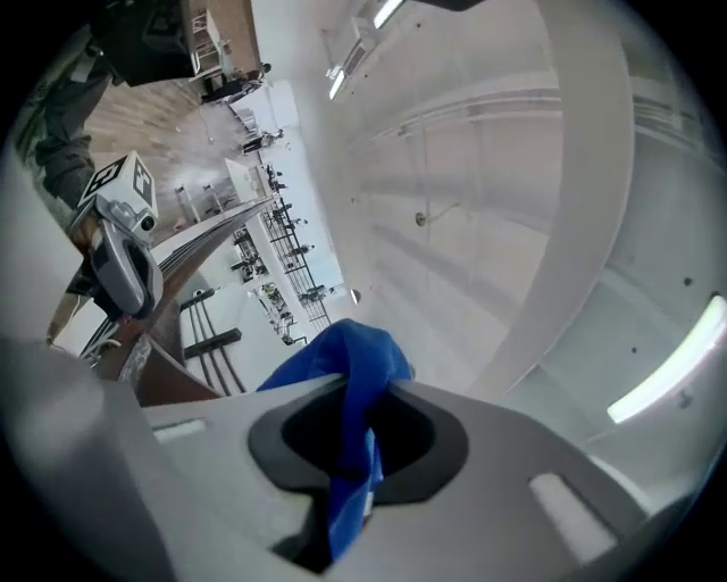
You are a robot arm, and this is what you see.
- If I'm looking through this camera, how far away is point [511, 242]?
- about 1.67 m
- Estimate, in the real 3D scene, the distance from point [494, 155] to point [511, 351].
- about 2.09 m
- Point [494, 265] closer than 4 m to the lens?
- yes
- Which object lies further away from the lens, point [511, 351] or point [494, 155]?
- point [494, 155]
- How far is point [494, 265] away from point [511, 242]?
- about 0.43 m
